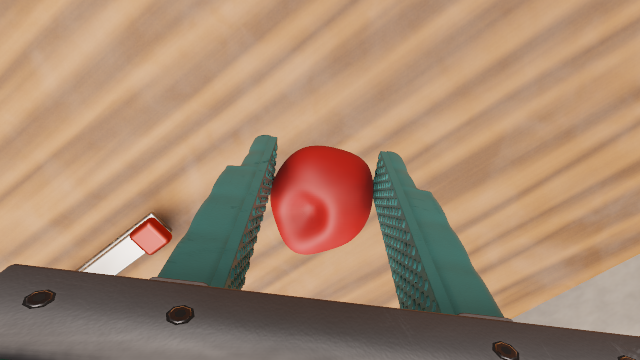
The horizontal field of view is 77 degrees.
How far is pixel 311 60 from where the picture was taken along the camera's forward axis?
1.126ft

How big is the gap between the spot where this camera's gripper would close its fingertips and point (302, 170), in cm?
3.1

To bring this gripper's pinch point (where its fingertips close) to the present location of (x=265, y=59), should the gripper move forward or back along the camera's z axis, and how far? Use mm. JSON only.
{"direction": "forward", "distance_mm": 135}

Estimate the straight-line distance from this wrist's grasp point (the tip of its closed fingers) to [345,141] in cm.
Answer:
16.8

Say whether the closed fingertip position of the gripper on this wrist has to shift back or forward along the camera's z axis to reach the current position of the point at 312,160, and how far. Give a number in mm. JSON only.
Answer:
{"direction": "back", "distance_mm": 26}

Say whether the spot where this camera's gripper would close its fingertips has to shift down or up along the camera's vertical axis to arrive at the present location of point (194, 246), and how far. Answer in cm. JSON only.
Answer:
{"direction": "down", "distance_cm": 2.5}

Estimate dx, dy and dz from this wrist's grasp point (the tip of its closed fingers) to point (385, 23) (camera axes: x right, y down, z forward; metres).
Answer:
(0.051, -0.122, 0.123)

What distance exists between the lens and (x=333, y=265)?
428 millimetres

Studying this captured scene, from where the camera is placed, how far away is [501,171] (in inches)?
15.05

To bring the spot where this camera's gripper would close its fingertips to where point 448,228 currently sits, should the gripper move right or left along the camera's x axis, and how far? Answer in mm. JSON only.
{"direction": "right", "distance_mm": 41}

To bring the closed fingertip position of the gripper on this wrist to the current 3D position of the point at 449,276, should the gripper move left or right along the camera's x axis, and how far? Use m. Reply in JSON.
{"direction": "right", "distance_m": 0.032}

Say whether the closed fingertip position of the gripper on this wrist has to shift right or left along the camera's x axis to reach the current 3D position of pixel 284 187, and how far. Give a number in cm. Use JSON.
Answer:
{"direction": "left", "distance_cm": 1.9}

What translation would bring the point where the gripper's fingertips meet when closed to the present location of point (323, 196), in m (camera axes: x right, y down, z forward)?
(-0.001, 0.015, -0.029)

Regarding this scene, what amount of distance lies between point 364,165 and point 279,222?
0.05 m

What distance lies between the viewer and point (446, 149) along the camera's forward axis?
374 mm

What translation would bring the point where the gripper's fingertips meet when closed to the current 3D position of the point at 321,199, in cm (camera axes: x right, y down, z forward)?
(-0.2, 1.7, -2.8)

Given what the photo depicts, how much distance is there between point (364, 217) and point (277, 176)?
0.05 meters

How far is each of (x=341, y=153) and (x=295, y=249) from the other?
51 mm

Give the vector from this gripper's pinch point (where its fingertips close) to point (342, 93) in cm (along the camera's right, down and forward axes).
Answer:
(1.7, -6.9, 14.6)

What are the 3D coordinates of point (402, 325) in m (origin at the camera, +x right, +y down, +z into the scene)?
(0.015, 0.027, 0.075)
